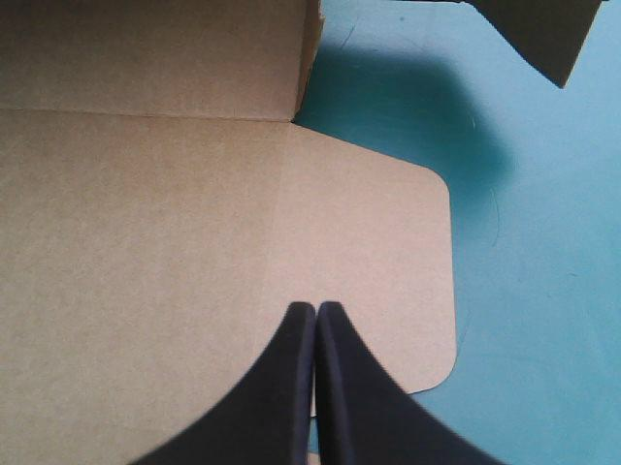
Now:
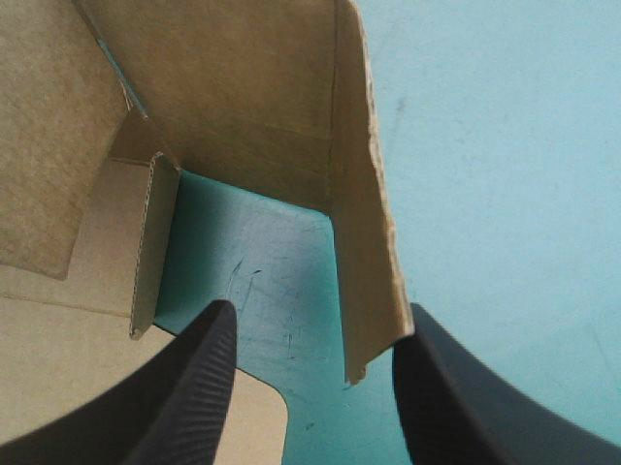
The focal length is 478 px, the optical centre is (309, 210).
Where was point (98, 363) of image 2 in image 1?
[142, 190]
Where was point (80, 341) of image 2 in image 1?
[124, 171]
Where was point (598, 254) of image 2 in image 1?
out of view
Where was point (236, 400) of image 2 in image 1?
[292, 221]
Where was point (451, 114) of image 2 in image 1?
out of view
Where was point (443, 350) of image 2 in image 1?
on the gripper
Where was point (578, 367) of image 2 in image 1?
out of view
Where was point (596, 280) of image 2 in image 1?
out of view
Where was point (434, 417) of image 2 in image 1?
on the gripper
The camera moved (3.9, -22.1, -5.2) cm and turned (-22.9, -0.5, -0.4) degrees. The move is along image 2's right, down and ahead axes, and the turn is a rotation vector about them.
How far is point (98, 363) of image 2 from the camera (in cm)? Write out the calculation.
Match in image 1: (142, 190)
Lens distortion: small
With the camera's turn undone = (142, 190) rotated by (22.9, 0.5, 0.4) degrees = (130, -17)
Shift in y = -17 - 363 = -380 px
Pixels from centre = -17 - 210 = -227 px
Depth = (focal length * move down - pixels from centre * move ahead) / shift = (478 * (-22.1) - (-227) * (-5.2)) / (-380) = (-10563.8 - 1180.4) / (-380) = -11744.2 / (-380) = 30.9 cm
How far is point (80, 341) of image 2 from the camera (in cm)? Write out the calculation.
Match in image 1: (124, 171)
Lens distortion: small
With the camera's turn undone = (124, 171) rotated by (22.9, 0.5, 0.4) degrees = (107, -40)
Shift in y = -40 - 341 = -381 px
Pixels from centre = -40 - 210 = -250 px
Depth = (focal length * move down - pixels from centre * move ahead) / shift = (478 * (-22.1) - (-250) * (-5.2)) / (-381) = (-10563.8 - 1300) / (-381) = -11863.8 / (-381) = 31.1 cm
